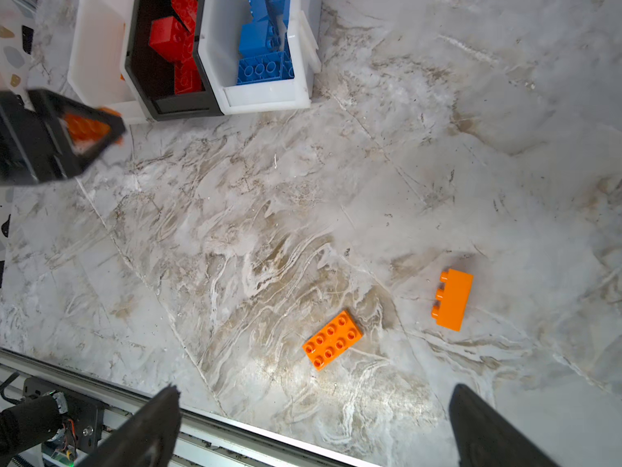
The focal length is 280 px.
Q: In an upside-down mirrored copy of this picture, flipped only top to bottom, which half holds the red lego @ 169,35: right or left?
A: left
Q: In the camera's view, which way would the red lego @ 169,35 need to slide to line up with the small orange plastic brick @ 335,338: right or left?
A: right
